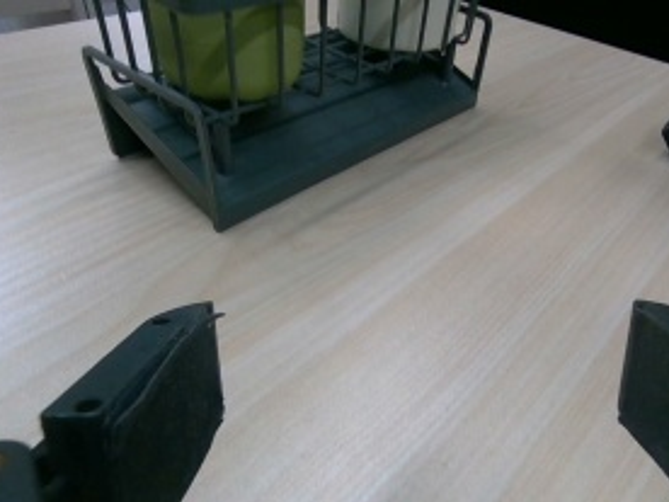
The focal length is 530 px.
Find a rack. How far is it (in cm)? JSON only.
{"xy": [246, 146], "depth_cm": 26.9}
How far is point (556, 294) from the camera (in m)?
0.240
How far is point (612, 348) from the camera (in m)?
0.218
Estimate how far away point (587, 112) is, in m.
0.403
